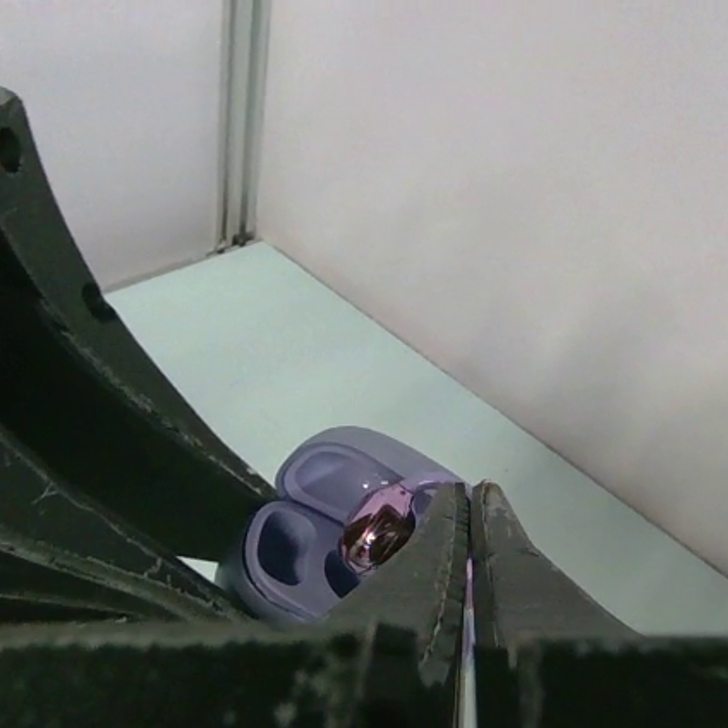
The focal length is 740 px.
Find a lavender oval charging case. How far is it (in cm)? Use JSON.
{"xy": [287, 574], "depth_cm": 15.7}
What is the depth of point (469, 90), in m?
0.600
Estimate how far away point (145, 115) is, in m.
0.685
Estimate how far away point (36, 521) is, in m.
0.118
